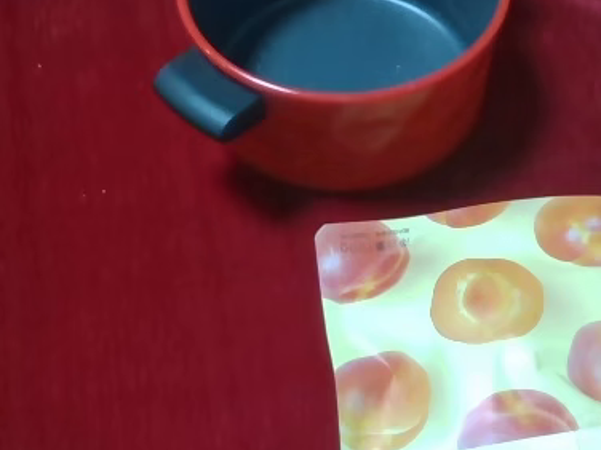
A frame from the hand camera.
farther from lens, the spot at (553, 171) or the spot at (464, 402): The spot at (553, 171).
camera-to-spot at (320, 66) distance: 0.496 meters.
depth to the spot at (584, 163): 0.458 meters.
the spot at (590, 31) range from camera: 0.507 meters.
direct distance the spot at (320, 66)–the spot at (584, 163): 0.138 meters.
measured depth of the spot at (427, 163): 0.456 meters.
